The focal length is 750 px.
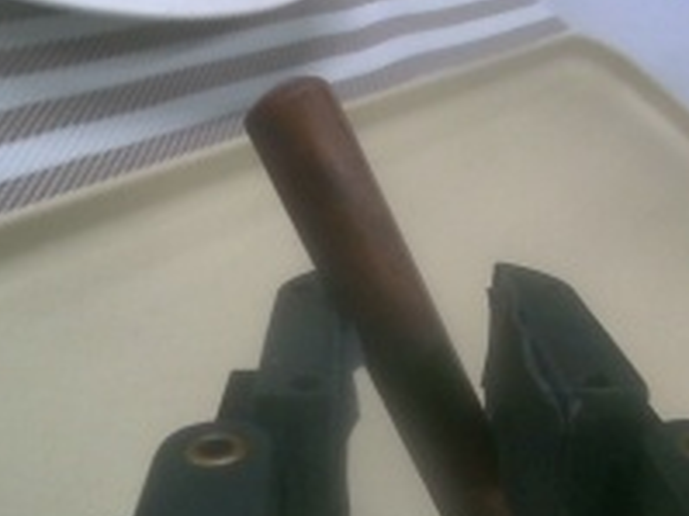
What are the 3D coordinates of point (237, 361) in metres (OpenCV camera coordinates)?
(-0.025, 0.025, 0.178)

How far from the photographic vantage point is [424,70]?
1.003ft

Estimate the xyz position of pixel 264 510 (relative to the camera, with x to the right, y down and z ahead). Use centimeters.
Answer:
(-0.7, 2.1, 6.1)

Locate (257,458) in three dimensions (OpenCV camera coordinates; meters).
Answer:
(-0.008, 0.018, 0.068)

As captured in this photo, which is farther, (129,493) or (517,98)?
(517,98)

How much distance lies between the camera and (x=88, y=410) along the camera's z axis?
0.511ft

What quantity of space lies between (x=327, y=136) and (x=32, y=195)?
128mm

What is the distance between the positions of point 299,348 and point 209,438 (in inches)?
0.65

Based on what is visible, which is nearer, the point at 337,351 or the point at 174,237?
the point at 337,351

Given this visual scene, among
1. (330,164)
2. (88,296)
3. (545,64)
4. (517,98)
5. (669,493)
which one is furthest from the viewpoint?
(545,64)

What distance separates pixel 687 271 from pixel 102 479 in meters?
0.228

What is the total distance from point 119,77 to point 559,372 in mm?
187

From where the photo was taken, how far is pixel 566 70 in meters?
0.351

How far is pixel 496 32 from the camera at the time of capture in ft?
1.167

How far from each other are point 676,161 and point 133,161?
247 mm

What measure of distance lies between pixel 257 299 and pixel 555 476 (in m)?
0.126

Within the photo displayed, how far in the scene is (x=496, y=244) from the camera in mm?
248

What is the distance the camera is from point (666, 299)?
268mm

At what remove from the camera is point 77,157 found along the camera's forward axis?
0.202 metres

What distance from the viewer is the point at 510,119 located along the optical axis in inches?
11.90

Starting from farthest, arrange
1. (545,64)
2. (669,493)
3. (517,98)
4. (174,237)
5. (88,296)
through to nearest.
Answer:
(545,64)
(517,98)
(174,237)
(88,296)
(669,493)

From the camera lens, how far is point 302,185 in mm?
85

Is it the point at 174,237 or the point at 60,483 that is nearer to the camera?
the point at 60,483
